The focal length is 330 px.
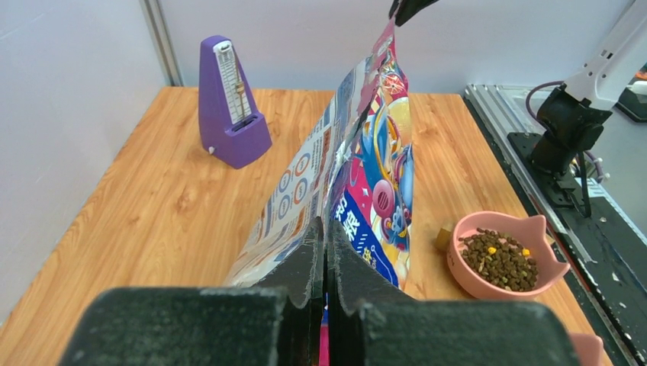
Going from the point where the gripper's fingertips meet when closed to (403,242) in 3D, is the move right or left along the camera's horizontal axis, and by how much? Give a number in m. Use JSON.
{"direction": "right", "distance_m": 0.075}

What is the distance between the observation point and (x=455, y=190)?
22.26 inches

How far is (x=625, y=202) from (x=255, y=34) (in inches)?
31.03

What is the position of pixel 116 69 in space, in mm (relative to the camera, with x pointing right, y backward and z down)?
(-385, -590, -210)

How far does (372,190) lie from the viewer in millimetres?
273

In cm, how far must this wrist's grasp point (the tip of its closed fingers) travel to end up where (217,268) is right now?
34.2

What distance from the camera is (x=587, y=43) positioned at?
0.773 m

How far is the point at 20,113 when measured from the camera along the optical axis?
400 mm

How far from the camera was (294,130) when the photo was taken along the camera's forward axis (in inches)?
26.35

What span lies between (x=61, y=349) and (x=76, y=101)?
347 millimetres

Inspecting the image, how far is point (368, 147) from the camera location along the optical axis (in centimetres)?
26.5

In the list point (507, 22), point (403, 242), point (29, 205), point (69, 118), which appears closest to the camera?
point (403, 242)

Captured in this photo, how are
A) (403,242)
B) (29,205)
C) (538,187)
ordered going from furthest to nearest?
(538,187), (29,205), (403,242)

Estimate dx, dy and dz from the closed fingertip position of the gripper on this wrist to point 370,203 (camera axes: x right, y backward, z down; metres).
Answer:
(0.035, -0.122, -0.003)

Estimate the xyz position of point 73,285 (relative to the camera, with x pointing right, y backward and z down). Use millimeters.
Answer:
(-326, -416, 127)

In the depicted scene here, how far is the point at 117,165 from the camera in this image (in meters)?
0.573

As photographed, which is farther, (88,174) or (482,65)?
(482,65)

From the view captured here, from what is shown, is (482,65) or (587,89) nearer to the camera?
(587,89)

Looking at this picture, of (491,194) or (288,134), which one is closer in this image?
(491,194)

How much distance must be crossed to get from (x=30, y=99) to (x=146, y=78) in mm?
303

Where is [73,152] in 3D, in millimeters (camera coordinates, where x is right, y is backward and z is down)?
(-384, -489, -51)

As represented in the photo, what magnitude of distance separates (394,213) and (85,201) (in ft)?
1.605

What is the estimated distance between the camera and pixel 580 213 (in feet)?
1.742

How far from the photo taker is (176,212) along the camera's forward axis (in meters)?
0.506

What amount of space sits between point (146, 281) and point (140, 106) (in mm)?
408

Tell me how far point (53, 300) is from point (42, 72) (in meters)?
0.297

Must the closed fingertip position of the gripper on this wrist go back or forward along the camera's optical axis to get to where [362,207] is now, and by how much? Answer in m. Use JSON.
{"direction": "forward", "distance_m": 0.112}
